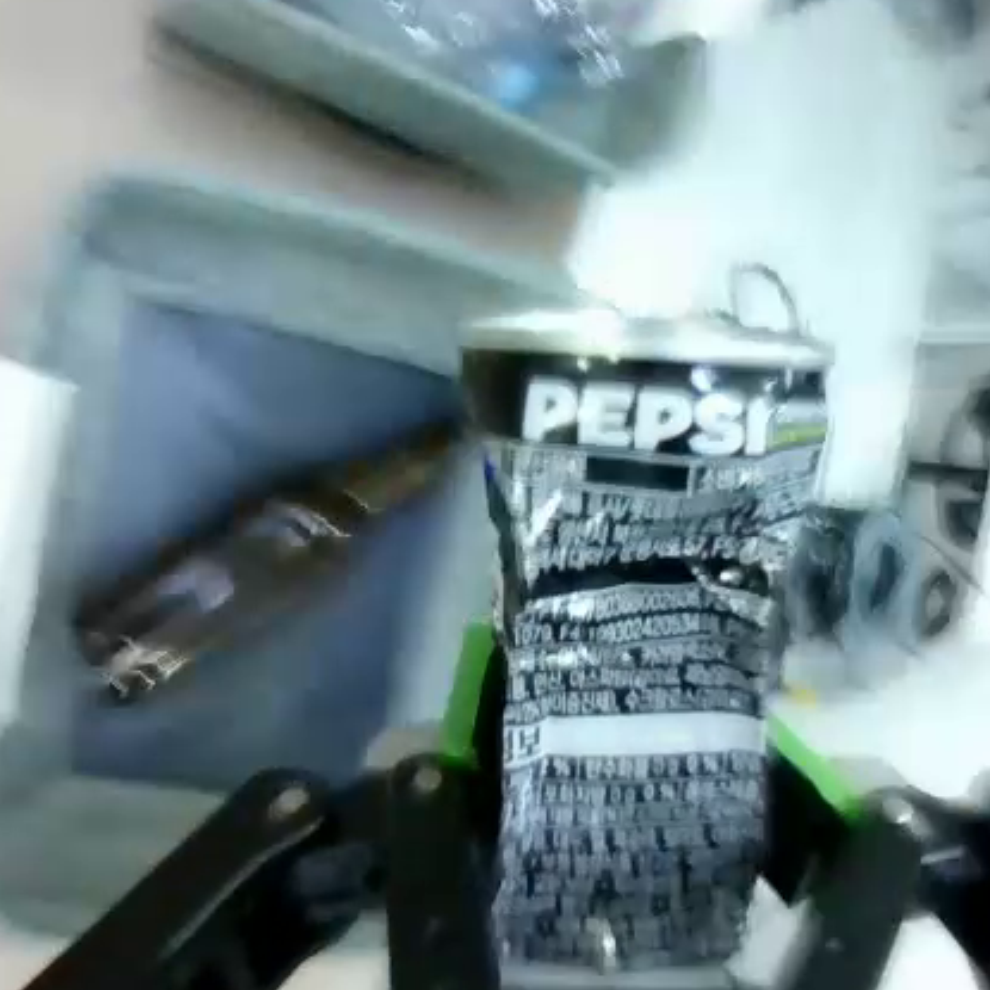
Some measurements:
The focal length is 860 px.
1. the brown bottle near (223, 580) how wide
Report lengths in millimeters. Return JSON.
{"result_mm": 41}
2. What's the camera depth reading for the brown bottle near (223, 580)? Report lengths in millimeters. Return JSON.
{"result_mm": 316}
